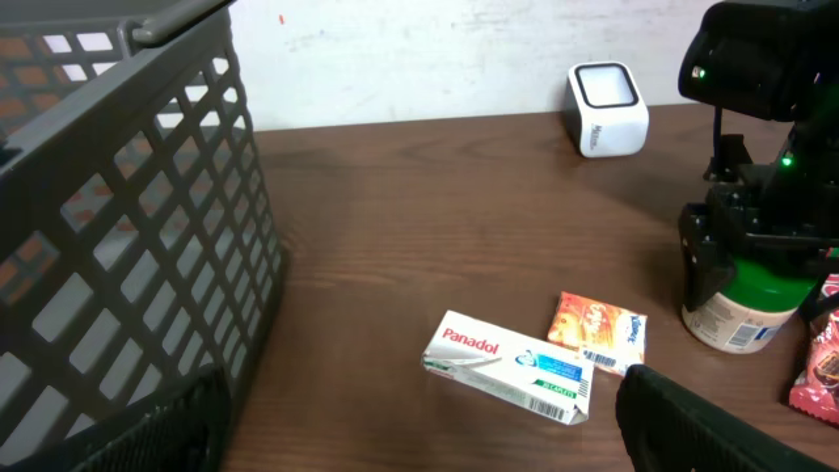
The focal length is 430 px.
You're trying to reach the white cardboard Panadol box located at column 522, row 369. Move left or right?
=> It's right for the white cardboard Panadol box located at column 522, row 369.
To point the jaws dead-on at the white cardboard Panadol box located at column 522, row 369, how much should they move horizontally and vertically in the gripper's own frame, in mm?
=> The sideways and vertical offset from the gripper's axis to the white cardboard Panadol box located at column 522, row 369 is 78 millimetres right and 166 millimetres down.
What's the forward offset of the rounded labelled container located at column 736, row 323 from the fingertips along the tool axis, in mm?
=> 191 millimetres or so.
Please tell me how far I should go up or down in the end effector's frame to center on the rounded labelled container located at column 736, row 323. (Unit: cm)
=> The up/down offset of the rounded labelled container located at column 736, row 323 from the tool axis, in gripper coordinates, is 12.9 centimetres down.
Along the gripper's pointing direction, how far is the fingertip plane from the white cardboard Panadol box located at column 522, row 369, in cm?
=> Around 18.1 centimetres forward.
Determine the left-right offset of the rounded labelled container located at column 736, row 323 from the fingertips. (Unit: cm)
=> It comes to 24.0 centimetres right.
